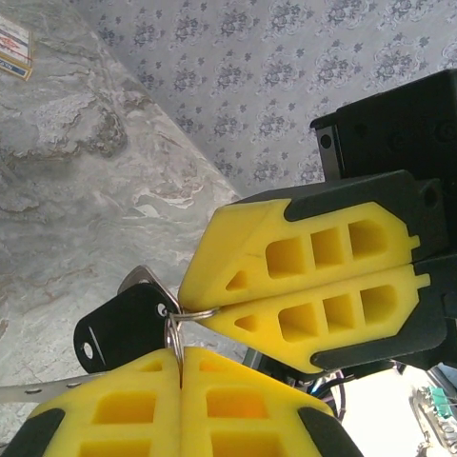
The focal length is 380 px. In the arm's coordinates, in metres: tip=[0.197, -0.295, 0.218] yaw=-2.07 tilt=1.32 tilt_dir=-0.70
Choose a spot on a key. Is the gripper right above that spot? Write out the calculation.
Key: at (123, 330)
Spot straight below the gripper: left of the picture
Gap right in the picture ~ -0.008 m (as if seen from straight overhead; perspective puts the point's pixel right of the landing spot)
Gap up in the picture ~ 0.015 m
Picture right, in the arm's axes = (cos(yaw), sin(yaw)) = (cos(-2.07), sin(-2.07)) = (-0.479, -0.878)
Picture up, in the arm's axes = (-sin(yaw), cos(yaw)) = (0.878, -0.479)
Move = gap right * picture right + gap up * picture up = -0.008 * (-0.479, -0.878) + 0.015 * (0.878, -0.479) = (0.017, 0.000) m
Target = tip + move = (0.197, -0.295) + (0.017, 0.000) = (0.214, -0.295) m
Length of the move = sqrt(0.017**2 + 0.000**2) = 0.017 m
Lined up (within 0.02 m)? 0.017 < 0.02, so yes
